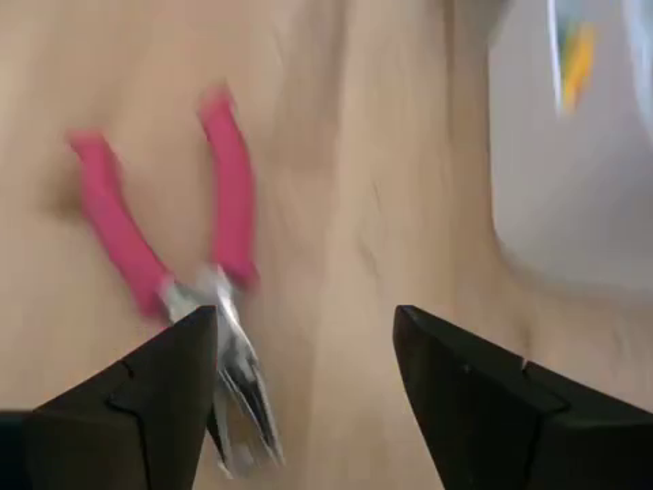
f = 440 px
Q: How far is the pink-handled metal pliers at pixel (x=162, y=297) from where the fingertips are?
A) 65 mm
B) 304 mm
C) 140 mm
A: A
